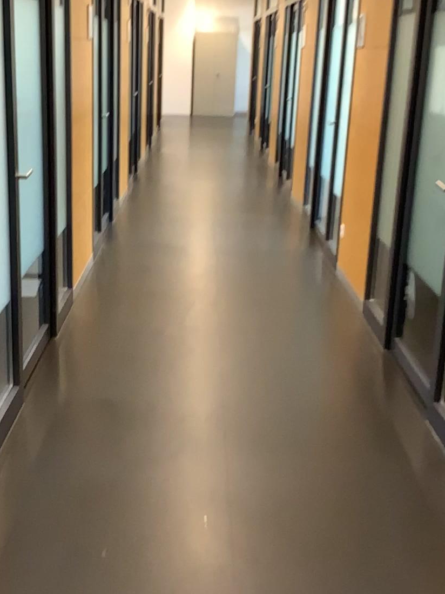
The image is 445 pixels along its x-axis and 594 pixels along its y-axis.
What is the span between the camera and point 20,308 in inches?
149

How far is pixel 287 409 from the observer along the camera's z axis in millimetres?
3870

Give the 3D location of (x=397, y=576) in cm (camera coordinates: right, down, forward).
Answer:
(54, 86, 270)

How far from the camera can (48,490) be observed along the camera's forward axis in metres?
3.09

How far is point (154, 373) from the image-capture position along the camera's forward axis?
4.16 m

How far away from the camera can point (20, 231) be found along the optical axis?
368 centimetres

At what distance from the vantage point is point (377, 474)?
3343 mm

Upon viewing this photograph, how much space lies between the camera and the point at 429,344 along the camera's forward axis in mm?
3742

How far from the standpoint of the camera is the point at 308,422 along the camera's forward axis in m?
3.76

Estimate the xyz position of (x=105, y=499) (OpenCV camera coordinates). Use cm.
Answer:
(-42, 72, 306)

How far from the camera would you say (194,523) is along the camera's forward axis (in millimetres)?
2938

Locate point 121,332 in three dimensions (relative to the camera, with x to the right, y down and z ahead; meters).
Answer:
(-0.54, 0.19, 4.64)
